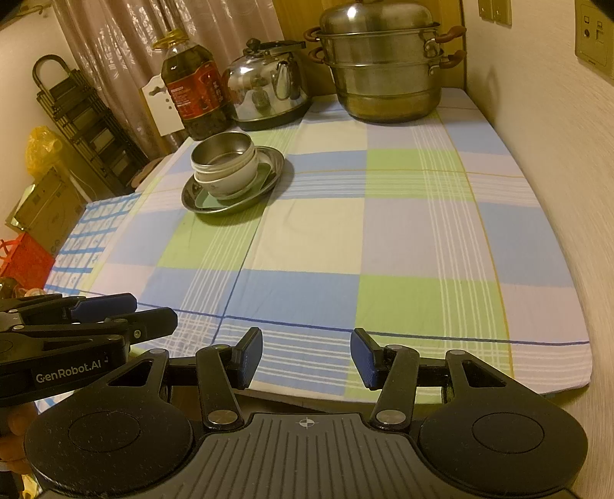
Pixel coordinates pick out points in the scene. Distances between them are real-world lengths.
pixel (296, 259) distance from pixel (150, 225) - 36.5cm
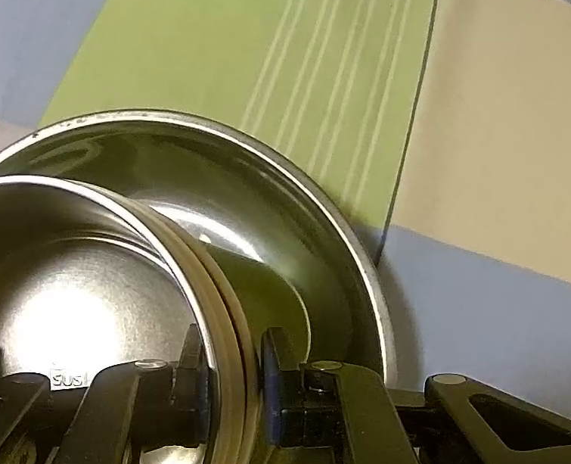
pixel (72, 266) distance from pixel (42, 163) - 8.5cm
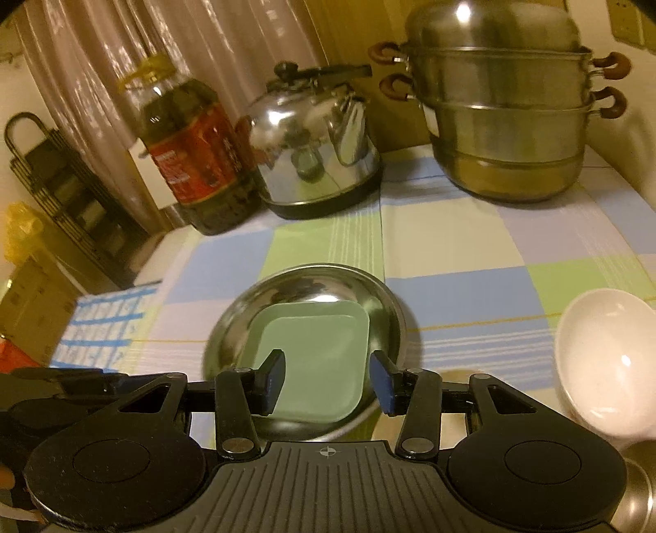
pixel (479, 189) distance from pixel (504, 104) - 13.5cm
